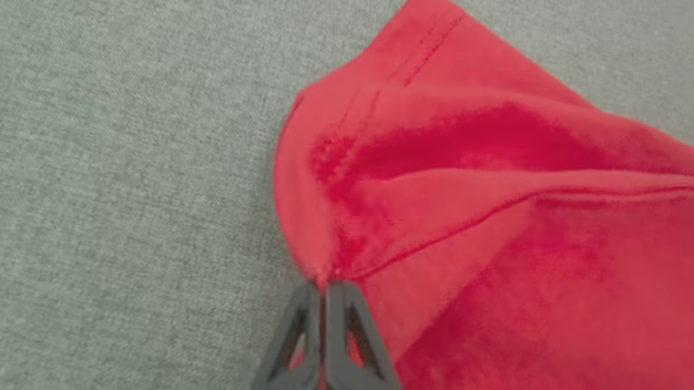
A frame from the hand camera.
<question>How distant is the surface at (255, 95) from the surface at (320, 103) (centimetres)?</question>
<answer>Best guess: 2.1 cm.</answer>
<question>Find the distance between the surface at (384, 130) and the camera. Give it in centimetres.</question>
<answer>Estimated at 15.7 cm.</answer>
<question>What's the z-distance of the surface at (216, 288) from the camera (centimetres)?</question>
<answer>13.2 cm, roughly.</answer>
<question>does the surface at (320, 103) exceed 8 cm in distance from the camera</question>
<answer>yes</answer>
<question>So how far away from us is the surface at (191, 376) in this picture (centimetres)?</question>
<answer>Close to 12.0 cm.</answer>
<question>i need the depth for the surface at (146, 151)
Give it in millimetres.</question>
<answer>Looks like 149 mm.</answer>
